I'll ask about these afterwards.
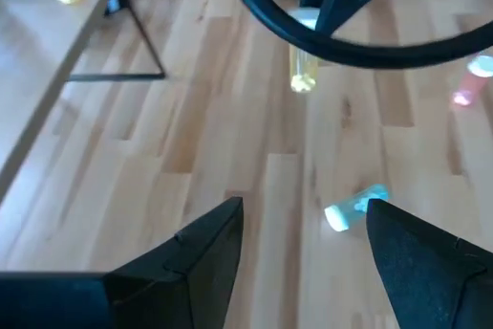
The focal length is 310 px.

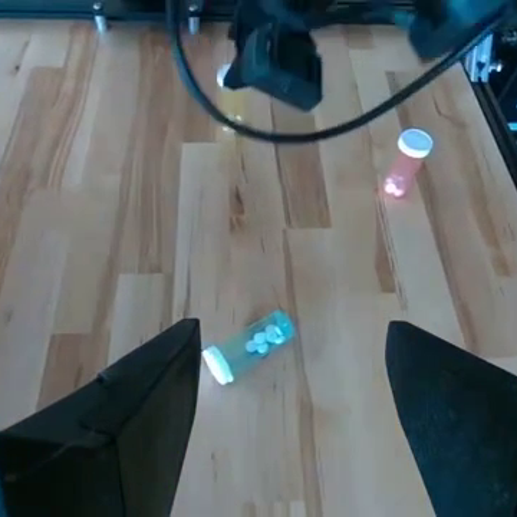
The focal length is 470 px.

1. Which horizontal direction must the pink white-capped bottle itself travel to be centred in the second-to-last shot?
Left
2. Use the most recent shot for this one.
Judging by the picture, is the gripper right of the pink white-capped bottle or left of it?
Left
